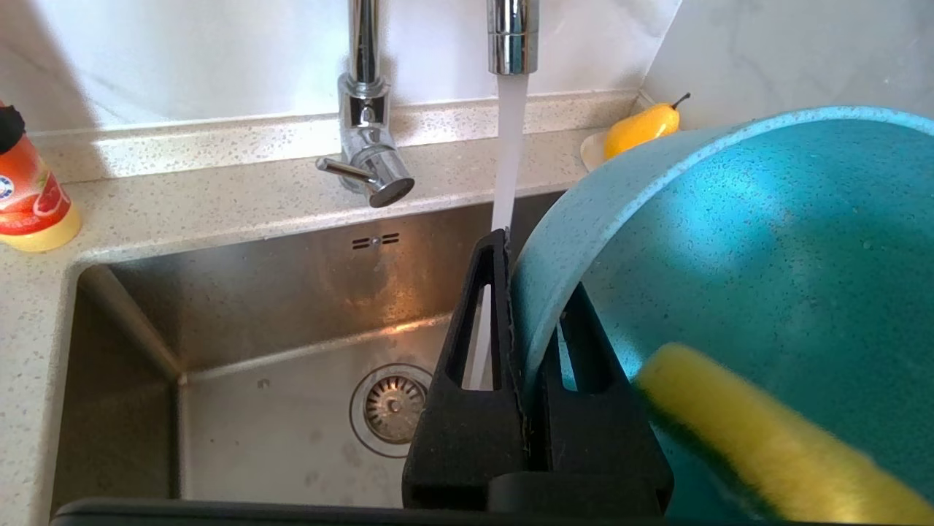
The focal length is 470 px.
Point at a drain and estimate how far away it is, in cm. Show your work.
Location: (387, 402)
Edges: (371, 449), (401, 363)
Size in the image = sqrt((401 - 371)^2 + (449 - 363)^2) = 91 px
Actual size ≈ 10.7 cm
Depth = focal length * actual size / size in the image = 470 * 10.7 / 91 = 55.3 cm
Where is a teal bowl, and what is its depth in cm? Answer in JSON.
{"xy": [815, 234], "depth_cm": 15.0}
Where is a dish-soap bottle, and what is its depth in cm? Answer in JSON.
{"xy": [40, 220], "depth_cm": 35.8}
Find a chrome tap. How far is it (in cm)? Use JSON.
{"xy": [371, 170], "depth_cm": 40.5}
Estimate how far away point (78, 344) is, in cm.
35.8
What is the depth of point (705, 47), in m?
0.541
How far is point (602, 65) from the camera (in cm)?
58.8
